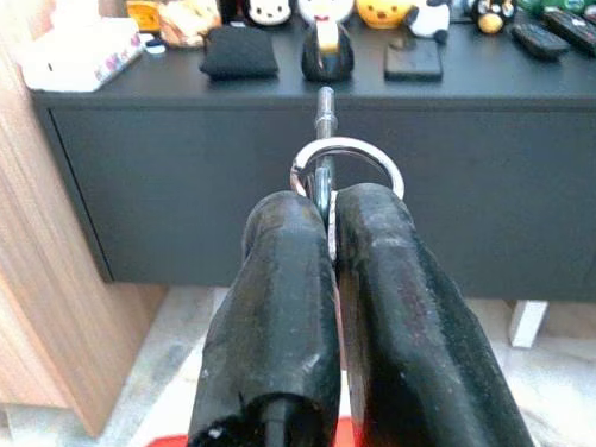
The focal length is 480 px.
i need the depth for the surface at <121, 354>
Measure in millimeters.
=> 924
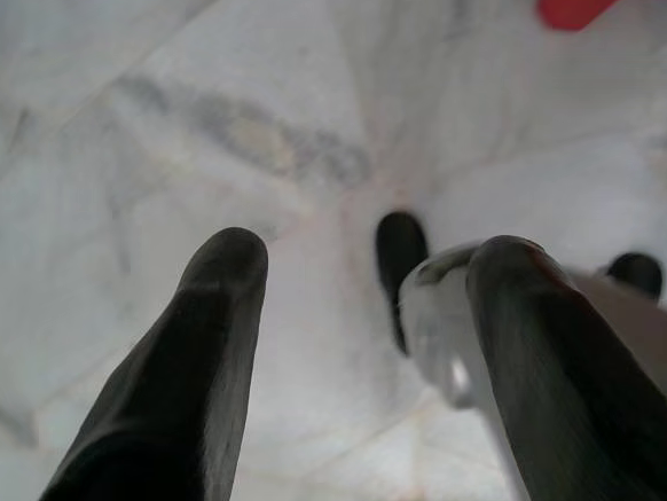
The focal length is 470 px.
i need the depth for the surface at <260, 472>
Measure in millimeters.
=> 683
